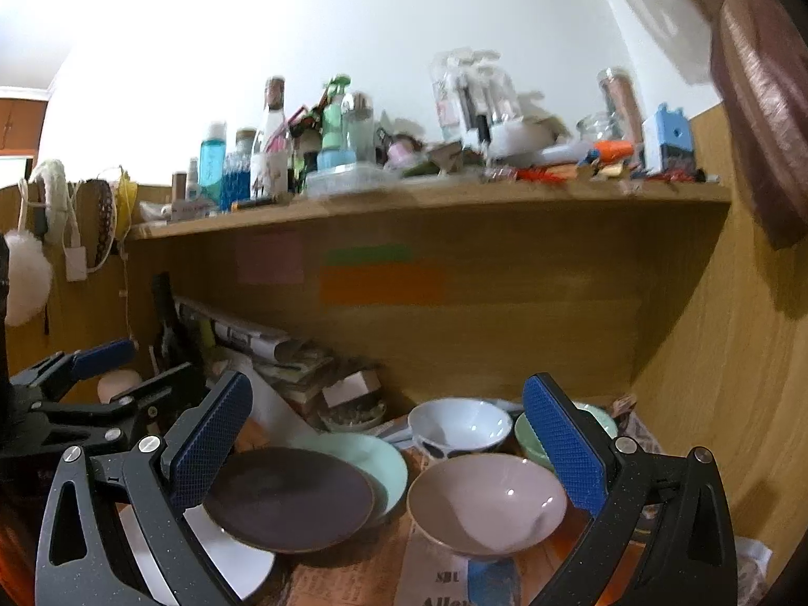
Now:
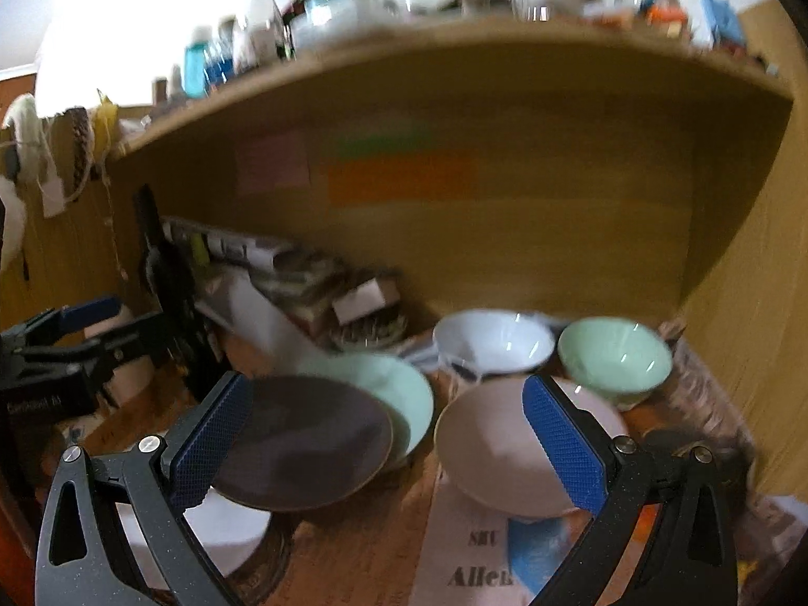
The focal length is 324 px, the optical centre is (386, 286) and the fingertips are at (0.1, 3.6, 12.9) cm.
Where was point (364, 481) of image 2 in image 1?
[350, 533]
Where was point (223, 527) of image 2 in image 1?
[232, 566]
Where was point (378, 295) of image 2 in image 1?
[362, 384]
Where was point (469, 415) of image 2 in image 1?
[438, 480]
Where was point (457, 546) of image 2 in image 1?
[426, 582]
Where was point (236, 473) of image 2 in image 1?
[241, 520]
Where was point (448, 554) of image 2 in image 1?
[419, 588]
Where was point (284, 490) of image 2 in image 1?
[282, 536]
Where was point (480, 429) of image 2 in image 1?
[446, 491]
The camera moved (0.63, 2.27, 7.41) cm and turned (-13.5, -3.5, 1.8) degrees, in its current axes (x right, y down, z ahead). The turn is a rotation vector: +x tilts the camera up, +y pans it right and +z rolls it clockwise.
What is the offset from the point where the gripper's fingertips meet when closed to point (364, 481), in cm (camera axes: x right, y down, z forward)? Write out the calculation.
In image 1: (350, 533)
Lens distortion: too large to triangulate
Depth ≈ 20.0 cm
Right of the camera ≈ -1.6 cm
Down from the camera ≈ 13.8 cm
Offset = (right, down, depth) − fingertips = (-1.6, 13.8, 20.0) − (0.1, 3.6, 12.9) = (-1.7, 10.2, 7.1) cm
Between the fingers? no
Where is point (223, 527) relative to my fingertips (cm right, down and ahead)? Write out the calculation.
In image 1: (232, 566)
Lens distortion: too large to triangulate
Depth ≈ 17.6 cm
Right of the camera ≈ -12.8 cm
Down from the camera ≈ 18.8 cm
Offset = (right, down, depth) − fingertips = (-12.8, 18.8, 17.6) − (0.1, 3.6, 12.9) = (-12.9, 15.2, 4.7) cm
Between the fingers? no
